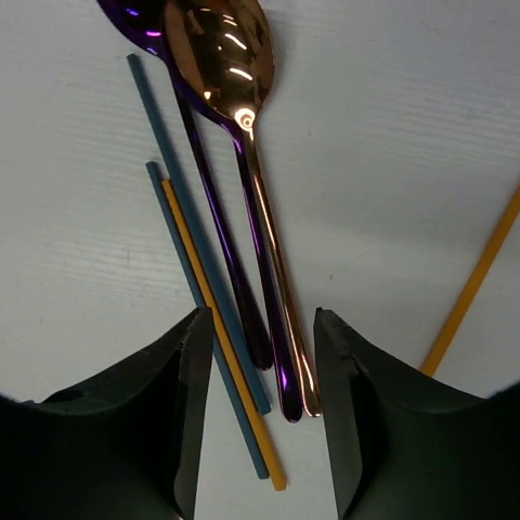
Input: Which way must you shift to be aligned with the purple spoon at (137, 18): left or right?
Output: left
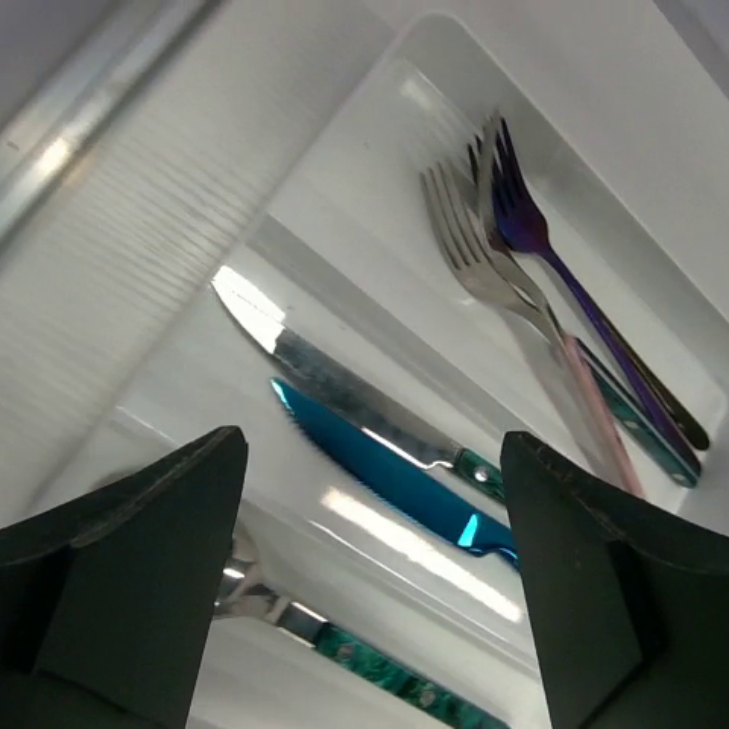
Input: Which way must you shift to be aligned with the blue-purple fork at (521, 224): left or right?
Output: right
